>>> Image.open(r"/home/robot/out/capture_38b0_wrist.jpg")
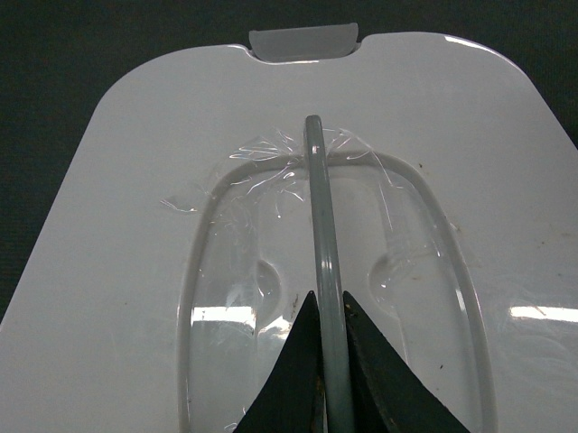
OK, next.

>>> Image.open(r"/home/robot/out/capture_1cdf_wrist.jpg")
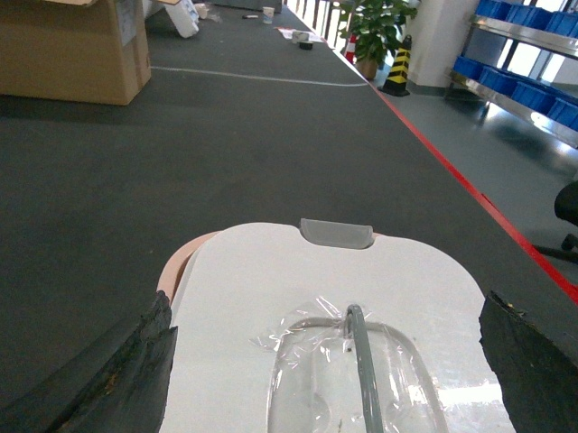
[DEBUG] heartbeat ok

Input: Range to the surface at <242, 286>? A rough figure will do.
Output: 27 cm
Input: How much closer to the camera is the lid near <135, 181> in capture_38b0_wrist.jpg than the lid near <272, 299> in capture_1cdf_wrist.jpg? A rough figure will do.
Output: 10 cm
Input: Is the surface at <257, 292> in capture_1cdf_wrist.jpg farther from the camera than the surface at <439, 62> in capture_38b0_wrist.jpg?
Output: yes
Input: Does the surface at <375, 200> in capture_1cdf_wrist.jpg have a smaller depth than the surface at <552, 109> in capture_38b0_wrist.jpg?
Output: no
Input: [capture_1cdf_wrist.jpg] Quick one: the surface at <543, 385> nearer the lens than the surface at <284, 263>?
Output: yes
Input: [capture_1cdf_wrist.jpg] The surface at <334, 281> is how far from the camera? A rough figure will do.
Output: 28 cm
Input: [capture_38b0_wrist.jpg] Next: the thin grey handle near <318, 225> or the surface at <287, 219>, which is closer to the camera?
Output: the thin grey handle near <318, 225>
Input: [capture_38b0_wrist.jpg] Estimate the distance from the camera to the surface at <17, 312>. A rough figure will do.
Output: 14 cm
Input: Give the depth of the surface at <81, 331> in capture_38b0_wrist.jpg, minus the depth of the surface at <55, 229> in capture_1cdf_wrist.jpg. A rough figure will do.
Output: -40 cm
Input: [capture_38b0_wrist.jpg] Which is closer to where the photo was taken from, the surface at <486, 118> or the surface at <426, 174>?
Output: the surface at <426, 174>
